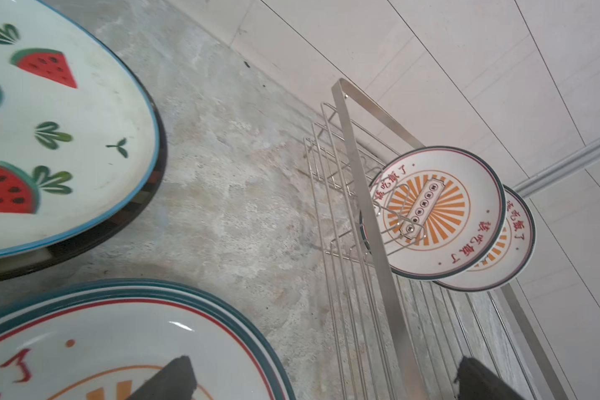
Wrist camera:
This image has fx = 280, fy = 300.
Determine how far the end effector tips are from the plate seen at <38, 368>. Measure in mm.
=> Around 137 millimeters, I'd say.
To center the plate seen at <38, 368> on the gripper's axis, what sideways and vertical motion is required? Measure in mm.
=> To center the plate seen at <38, 368> on the tool axis, the gripper moves 131 millimeters left and 30 millimeters down.
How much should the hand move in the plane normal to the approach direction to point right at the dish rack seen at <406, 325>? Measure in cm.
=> To line the gripper up with the dish rack seen at <406, 325> in its own frame, it should move 5.6 centimeters right and 5.8 centimeters down.
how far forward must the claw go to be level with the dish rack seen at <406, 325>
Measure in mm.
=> The dish rack seen at <406, 325> is 72 millimeters ahead.
